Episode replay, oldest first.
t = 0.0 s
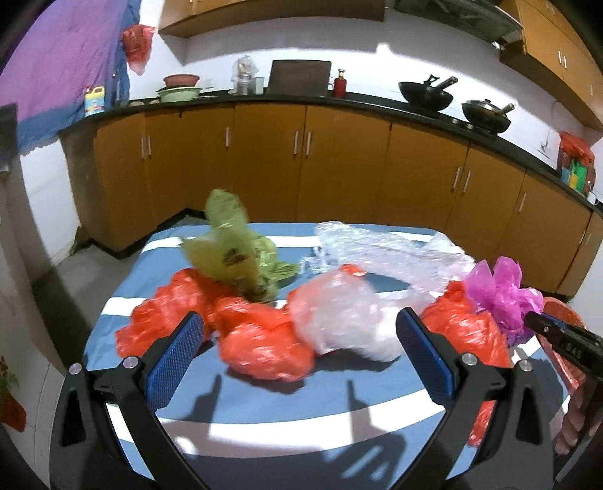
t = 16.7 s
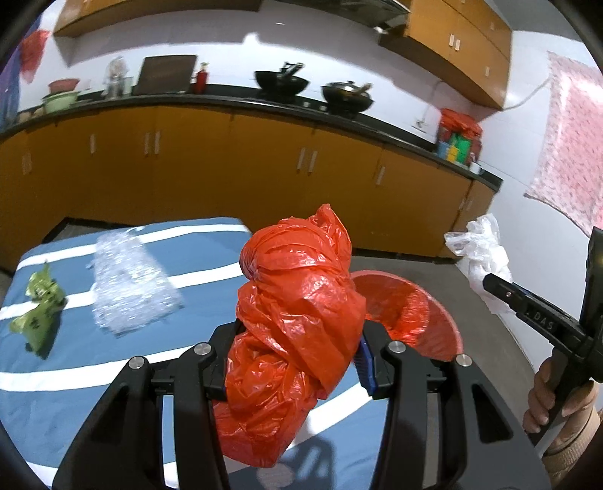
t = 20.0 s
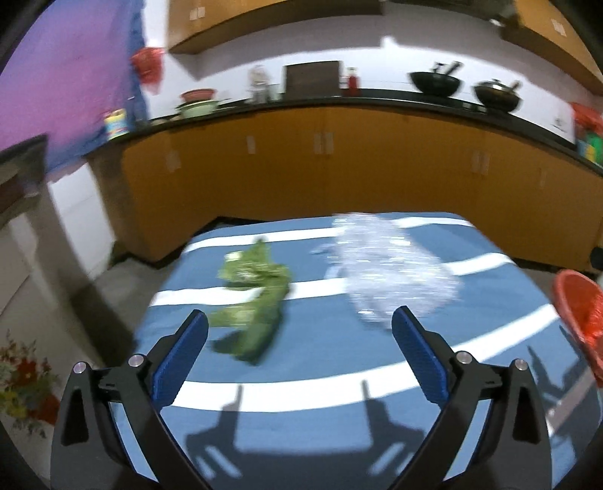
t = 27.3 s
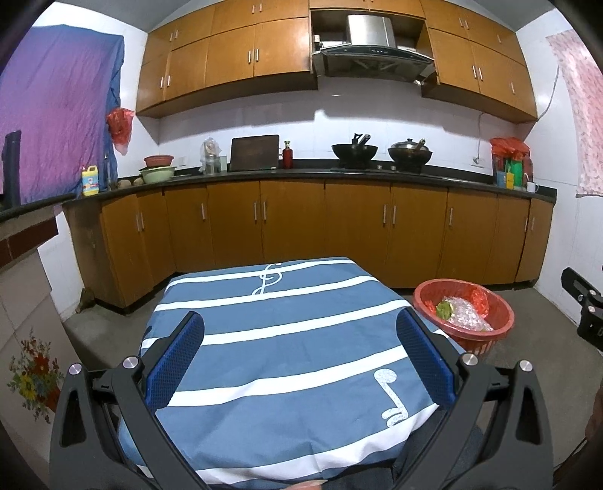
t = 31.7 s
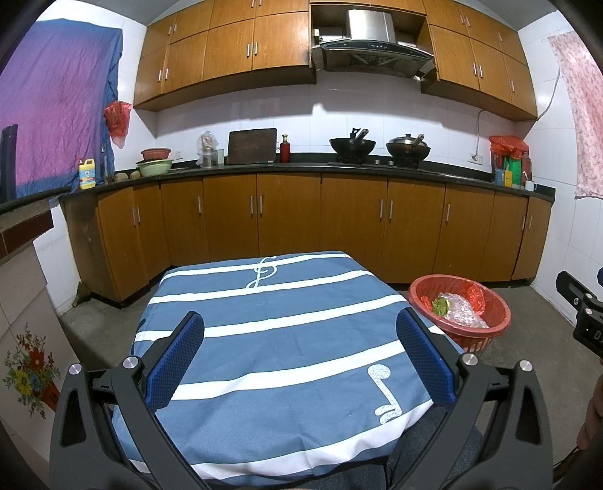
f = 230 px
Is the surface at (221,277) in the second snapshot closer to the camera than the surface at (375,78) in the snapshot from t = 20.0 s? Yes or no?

yes

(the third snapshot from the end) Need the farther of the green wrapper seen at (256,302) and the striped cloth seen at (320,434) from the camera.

the green wrapper

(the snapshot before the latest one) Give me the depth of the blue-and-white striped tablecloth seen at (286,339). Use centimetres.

38.2 centimeters

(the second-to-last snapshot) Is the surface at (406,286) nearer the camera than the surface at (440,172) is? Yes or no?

yes

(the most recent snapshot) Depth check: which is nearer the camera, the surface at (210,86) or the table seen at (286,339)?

the table seen at (286,339)

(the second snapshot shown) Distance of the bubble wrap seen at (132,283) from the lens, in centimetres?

25.5 centimeters

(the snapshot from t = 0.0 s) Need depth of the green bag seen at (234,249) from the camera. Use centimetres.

15.0 centimeters

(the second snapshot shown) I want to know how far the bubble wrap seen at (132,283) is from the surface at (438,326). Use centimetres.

56.0 centimeters

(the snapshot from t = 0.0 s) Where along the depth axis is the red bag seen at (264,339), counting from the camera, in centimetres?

15.1 centimeters

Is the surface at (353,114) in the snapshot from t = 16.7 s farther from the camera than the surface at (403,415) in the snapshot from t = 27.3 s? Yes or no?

yes

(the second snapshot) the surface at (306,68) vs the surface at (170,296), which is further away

the surface at (306,68)

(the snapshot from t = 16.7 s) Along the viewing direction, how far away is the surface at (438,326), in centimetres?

41.1 centimeters

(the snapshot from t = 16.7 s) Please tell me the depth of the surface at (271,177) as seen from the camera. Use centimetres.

108.4 centimeters

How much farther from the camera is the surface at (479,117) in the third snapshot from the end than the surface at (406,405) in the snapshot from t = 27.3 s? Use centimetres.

44.0 centimeters

